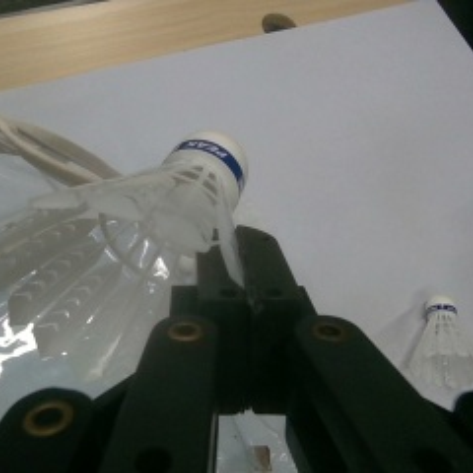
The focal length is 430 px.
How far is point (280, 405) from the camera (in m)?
0.081
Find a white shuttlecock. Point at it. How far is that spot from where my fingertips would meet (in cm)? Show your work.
Where the fingertips would meet: pixel (228, 265), depth: about 11.4 cm
White shuttlecock: pixel (462, 371), depth: about 38.8 cm
Ahead = object depth - fingertip depth = 38.8 - 11.4 = 27.4 cm
Right of the fingertips: about 23.8 cm
Down from the fingertips: about 11.6 cm
Total distance = sqrt(ahead^2 + right^2 + down^2) = sqrt(27.4^2 + 23.8^2 + 11.6^2) = 38.1 cm
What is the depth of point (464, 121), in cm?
52.6
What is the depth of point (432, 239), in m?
0.453
